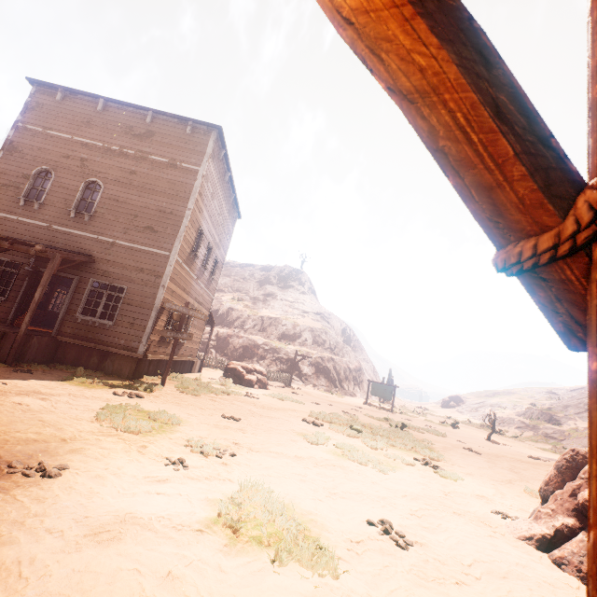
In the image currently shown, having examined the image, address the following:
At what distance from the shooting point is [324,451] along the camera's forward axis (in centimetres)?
758

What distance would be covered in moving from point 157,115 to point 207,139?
248cm

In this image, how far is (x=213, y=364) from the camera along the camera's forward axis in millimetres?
26703

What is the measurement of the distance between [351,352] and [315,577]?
1312 inches

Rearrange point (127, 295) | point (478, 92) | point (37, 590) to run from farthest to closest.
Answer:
point (127, 295) → point (37, 590) → point (478, 92)

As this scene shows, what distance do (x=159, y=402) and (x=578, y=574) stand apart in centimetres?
904

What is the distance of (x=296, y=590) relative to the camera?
2.61m

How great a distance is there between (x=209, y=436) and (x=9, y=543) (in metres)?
4.36

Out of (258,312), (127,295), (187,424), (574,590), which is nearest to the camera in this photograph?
(574,590)

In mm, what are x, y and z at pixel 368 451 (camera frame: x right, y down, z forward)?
(2057, 4455, 8719)

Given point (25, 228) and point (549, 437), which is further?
point (549, 437)

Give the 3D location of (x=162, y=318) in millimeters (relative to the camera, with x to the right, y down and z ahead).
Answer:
(-5534, 818, 12172)

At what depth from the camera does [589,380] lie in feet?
1.60

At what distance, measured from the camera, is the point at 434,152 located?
0.61 metres

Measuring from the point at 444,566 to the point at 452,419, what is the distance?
115ft

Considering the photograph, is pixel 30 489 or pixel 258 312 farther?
pixel 258 312

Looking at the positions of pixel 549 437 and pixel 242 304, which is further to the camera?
pixel 242 304

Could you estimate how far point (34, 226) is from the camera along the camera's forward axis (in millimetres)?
11695

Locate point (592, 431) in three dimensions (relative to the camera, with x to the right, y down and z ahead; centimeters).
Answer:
(45, 20, 45)

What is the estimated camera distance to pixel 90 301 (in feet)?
37.5

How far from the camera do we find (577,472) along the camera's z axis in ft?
17.5

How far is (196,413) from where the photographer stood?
8.48 m

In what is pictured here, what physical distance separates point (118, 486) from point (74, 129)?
15.1 metres
